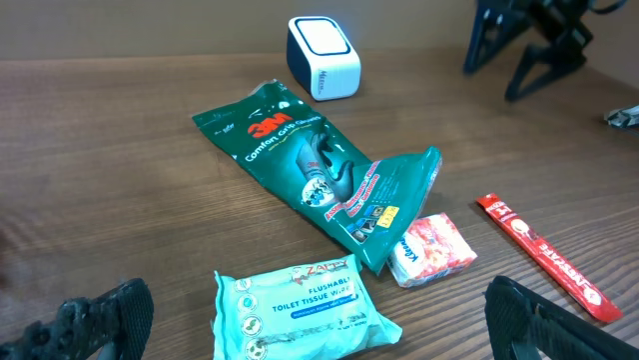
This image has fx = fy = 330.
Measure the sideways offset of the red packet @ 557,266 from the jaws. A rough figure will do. 23 centimeters right
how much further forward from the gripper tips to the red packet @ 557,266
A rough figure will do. approx. 17 centimeters
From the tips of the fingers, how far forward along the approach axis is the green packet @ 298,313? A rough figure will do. approx. 9 centimeters
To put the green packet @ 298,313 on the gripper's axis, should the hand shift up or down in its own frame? down
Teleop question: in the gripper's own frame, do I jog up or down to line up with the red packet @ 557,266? down
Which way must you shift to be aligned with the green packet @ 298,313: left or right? left
